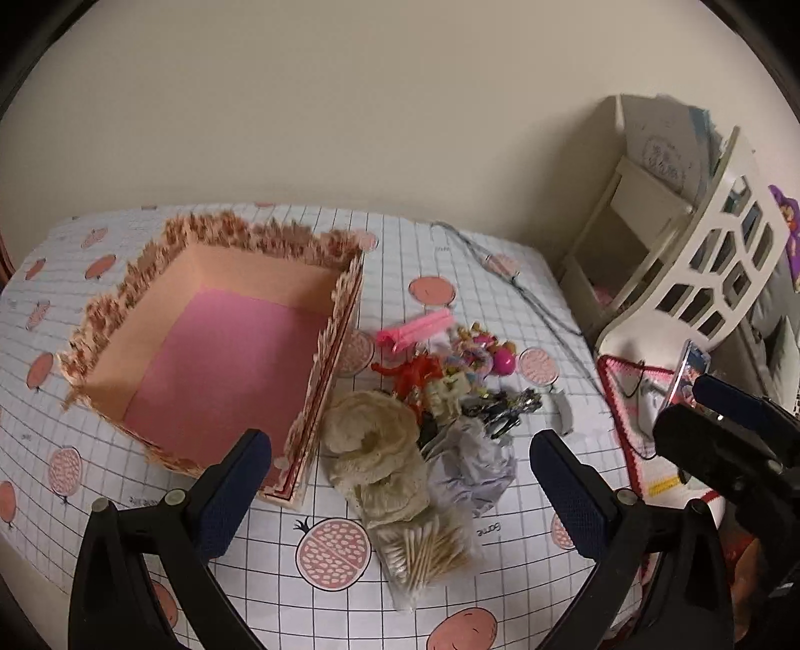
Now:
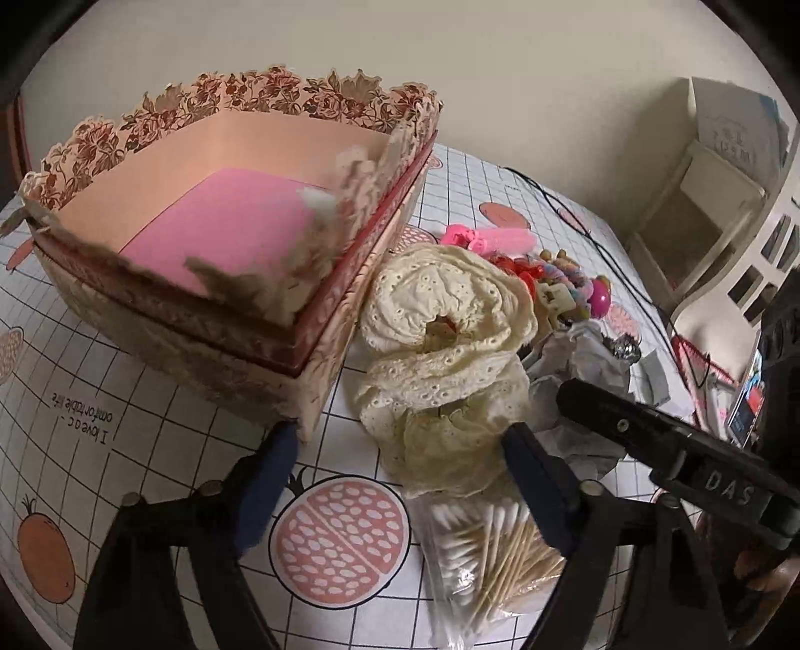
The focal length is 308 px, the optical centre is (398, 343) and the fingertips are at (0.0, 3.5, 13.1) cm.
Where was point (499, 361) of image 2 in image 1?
[400, 456]
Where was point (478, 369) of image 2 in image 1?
[387, 463]
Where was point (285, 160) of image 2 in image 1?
[249, 284]
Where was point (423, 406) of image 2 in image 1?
[366, 483]
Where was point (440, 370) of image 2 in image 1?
[370, 465]
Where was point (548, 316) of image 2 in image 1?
[449, 403]
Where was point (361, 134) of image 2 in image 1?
[304, 268]
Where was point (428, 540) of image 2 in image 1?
[379, 549]
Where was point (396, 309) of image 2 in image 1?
[341, 435]
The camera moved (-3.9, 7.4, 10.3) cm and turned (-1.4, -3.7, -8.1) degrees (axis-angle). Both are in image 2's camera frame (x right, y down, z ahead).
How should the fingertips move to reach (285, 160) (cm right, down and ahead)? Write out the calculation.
Match in image 1: (249, 284)
Lens distortion: too large to triangulate
Depth by eye ≈ 24.8 cm
Right of the camera ≈ -11.2 cm
Down from the camera ≈ -18.1 cm
From the fingertips = (right, down, depth) − fingertips = (-11.2, -18.1, 24.8) − (0.0, 3.5, 13.1) = (-11.2, -21.6, 11.7) cm
Would closing now pinch that exact spot? no
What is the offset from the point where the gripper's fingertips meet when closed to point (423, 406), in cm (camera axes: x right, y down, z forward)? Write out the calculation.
Match in image 1: (366, 483)
Lens distortion: too large to triangulate
Depth by eye ≈ 12.6 cm
Right of the camera = (x − centre x) × depth / focal length = (423 − 398) × 12.6 / 308 = 1.0 cm
Down from the camera = (y − centre y) × depth / focal length = (406 − 343) × 12.6 / 308 = 2.6 cm
From the fingertips = (right, down, depth) − fingertips = (1.0, 2.6, 12.6) − (0.0, 3.5, 13.1) = (1.0, -0.9, -0.5) cm
Would closing now pinch that exact spot? yes
